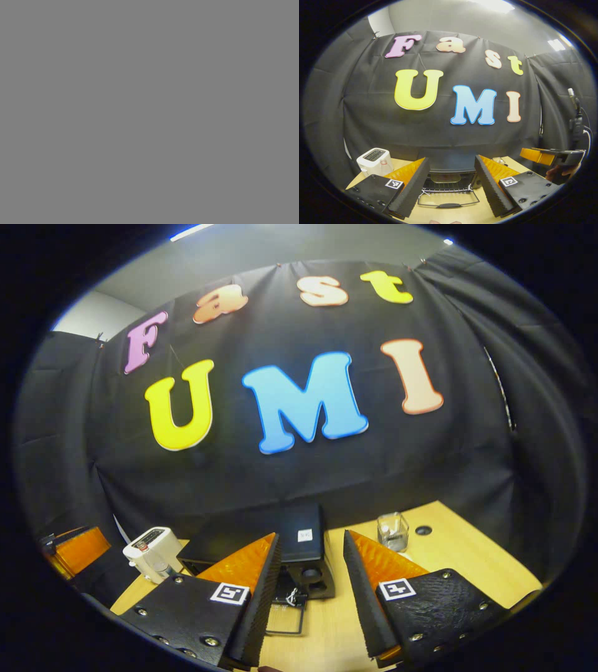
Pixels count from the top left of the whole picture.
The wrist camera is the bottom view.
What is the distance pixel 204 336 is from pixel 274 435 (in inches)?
18.43

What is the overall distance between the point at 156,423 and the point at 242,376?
0.353 metres

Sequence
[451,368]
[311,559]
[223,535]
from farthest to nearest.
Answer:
[451,368] → [223,535] → [311,559]

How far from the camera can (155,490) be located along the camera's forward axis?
58.3cm

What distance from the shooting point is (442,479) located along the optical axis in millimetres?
552

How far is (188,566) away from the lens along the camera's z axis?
0.312m

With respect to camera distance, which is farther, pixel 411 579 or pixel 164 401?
pixel 164 401

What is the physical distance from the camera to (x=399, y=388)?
0.514 meters

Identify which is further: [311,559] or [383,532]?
[383,532]

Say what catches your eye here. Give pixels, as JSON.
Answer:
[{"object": "desk", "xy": [467, 560]}, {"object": "clear glass cup", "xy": [392, 532]}]

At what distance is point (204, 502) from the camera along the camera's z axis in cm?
59.1

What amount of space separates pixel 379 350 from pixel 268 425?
1.394ft

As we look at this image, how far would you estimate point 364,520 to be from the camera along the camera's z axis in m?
0.610

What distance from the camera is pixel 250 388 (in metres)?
0.537

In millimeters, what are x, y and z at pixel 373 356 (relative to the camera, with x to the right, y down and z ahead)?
(219, -313, 506)

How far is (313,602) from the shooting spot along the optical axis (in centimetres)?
33.0

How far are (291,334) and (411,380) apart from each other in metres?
0.399

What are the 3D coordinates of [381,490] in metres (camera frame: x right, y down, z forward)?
(0.258, 0.149, 0.573)
